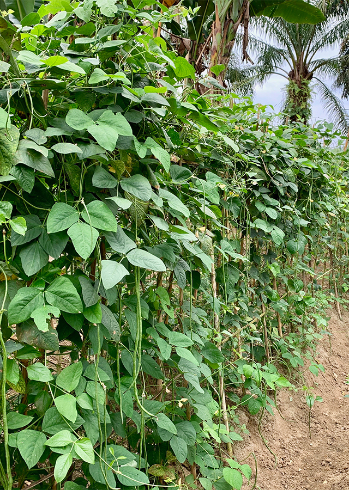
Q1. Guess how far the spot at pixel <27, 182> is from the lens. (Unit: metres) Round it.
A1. 1.4

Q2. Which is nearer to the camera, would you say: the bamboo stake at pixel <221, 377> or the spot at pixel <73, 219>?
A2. spot at pixel <73, 219>

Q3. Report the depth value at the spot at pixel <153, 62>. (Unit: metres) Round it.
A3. 1.6

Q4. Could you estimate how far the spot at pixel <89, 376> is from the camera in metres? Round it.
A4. 1.5

